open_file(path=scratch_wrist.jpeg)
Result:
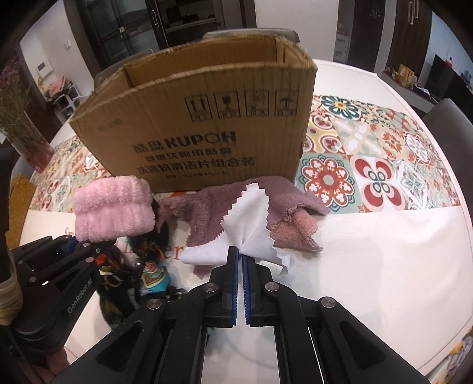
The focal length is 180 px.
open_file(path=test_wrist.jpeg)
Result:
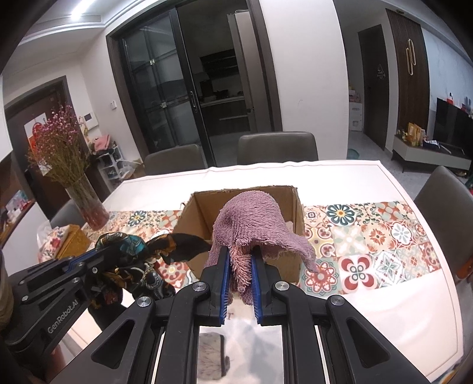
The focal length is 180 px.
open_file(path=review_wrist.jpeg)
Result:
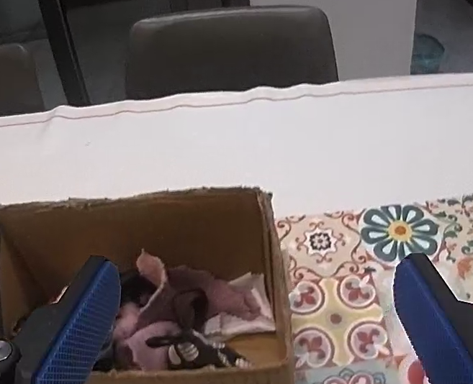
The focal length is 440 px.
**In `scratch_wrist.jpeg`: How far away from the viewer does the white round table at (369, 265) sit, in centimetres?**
16.7 cm.

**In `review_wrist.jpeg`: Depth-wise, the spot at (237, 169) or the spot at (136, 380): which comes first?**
The spot at (136, 380).

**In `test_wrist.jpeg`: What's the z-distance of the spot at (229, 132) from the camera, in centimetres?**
353.1 cm.

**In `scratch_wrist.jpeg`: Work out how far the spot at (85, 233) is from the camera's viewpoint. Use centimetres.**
10.9 cm.

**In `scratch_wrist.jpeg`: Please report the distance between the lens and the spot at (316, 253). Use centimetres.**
18.4 cm.

